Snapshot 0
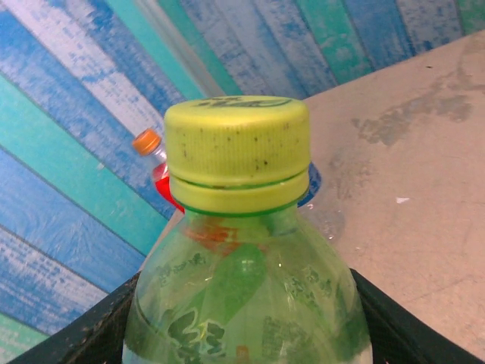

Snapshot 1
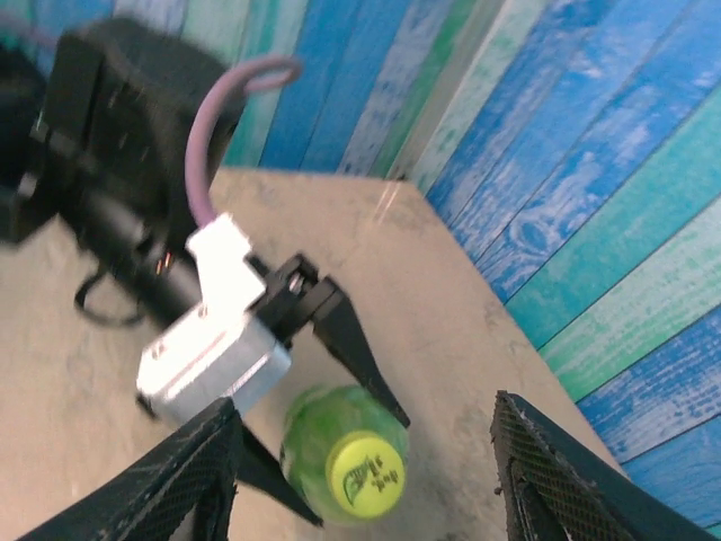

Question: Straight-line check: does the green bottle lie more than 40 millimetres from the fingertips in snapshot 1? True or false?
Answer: true

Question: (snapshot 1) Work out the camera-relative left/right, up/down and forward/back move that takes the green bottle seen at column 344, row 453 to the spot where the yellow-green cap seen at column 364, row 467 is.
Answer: right by 8 millimetres, down by 5 millimetres and forward by 0 millimetres

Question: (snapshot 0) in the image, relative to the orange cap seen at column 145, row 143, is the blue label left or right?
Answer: right

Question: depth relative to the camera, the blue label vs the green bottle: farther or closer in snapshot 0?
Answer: farther

